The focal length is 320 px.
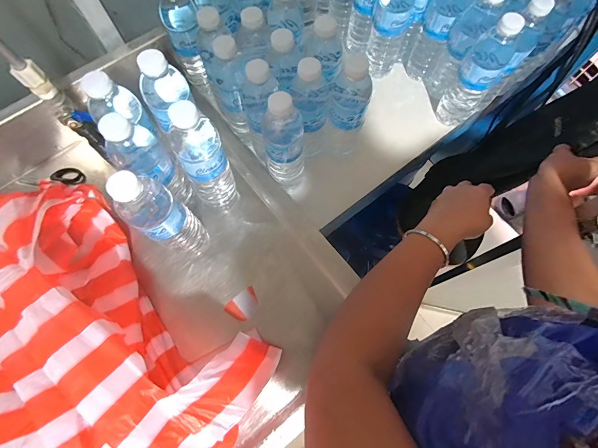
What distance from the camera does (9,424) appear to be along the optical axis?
0.333 m

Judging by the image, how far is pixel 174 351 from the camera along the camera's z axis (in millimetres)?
460

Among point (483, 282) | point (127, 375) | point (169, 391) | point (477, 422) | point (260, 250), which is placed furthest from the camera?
point (483, 282)

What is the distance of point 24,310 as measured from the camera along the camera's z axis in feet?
1.043

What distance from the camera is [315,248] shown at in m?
0.506

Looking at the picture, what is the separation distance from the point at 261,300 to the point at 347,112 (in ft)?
1.017

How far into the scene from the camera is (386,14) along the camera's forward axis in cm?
54.3

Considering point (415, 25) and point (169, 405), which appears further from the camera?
point (415, 25)

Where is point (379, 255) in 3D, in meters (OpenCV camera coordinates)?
(0.259, 0.102, 1.027)

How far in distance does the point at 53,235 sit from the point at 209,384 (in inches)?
12.05

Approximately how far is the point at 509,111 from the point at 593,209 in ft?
2.478

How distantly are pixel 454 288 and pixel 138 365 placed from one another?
3.857 feet

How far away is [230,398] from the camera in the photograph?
1.135 feet

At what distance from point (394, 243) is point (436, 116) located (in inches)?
19.27

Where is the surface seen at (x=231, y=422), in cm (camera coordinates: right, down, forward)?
(-7.2, 21.0, 33.8)

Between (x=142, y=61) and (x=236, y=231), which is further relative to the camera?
(x=236, y=231)

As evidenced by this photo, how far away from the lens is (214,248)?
1.681 feet

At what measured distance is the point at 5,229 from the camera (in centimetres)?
36.4

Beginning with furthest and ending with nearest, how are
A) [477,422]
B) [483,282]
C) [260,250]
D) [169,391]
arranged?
[483,282] → [260,250] → [169,391] → [477,422]

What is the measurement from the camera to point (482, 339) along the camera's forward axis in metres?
0.240

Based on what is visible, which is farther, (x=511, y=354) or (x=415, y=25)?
(x=415, y=25)

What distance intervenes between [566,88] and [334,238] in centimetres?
166.7

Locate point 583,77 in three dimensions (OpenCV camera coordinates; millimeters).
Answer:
(1526, -788, 1706)
